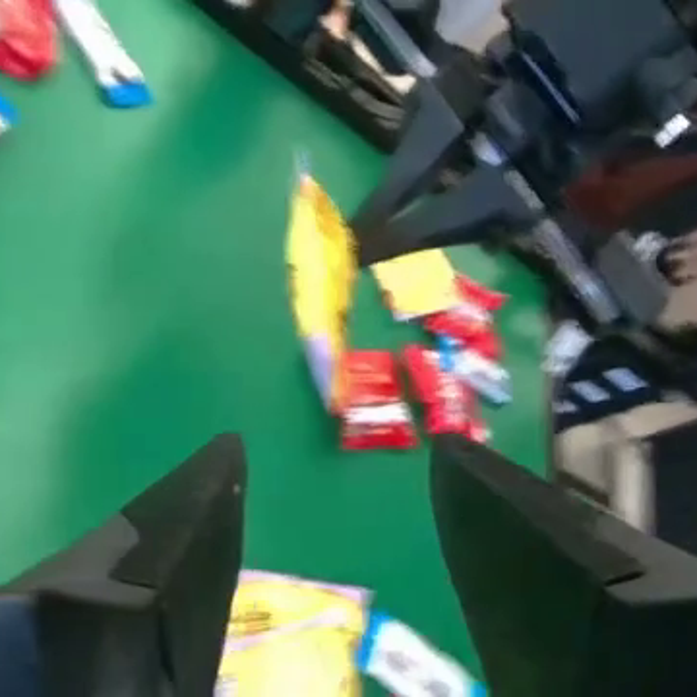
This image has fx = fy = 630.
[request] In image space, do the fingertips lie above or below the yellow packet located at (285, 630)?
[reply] The fingertips appear above the yellow packet located at (285, 630) in the photo.
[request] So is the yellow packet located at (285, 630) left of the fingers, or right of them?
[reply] I'm going with left.
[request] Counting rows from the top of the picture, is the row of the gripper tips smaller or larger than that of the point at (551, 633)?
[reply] The row number is smaller for the gripper tips.
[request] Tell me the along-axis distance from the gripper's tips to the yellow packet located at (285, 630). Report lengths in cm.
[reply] I'd say 15.9 centimetres.
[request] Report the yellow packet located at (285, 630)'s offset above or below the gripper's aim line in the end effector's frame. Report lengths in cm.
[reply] Move the gripper 18.9 centimetres down.
